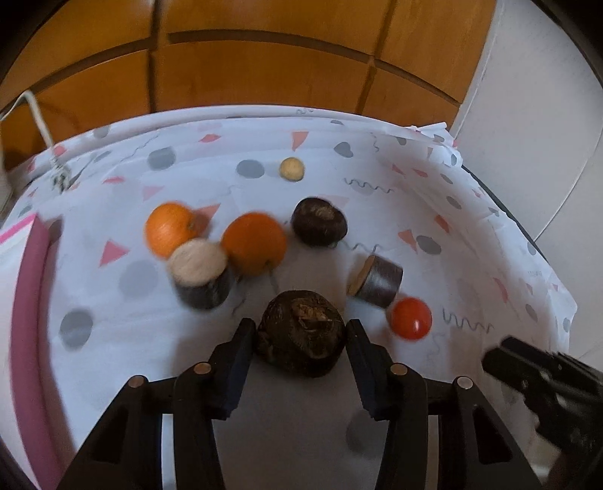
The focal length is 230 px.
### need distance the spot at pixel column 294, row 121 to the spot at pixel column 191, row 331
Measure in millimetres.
The estimated distance from the spot at pixel column 191, row 331 to the spot at pixel column 294, row 121 is 353 mm.

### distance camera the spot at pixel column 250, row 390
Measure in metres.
Relative to the camera, the spot at pixel column 250, row 390 sits at a depth of 0.10 m.

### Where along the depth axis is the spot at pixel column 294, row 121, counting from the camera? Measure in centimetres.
The spot at pixel column 294, row 121 lies at roughly 33 cm from the camera.

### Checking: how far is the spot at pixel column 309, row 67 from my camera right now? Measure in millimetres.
The spot at pixel column 309, row 67 appears at a camera distance of 295 mm.

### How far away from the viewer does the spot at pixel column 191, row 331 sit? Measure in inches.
The camera sees the spot at pixel column 191, row 331 at a depth of 5 in.

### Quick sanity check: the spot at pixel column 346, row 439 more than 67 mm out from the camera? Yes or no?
yes

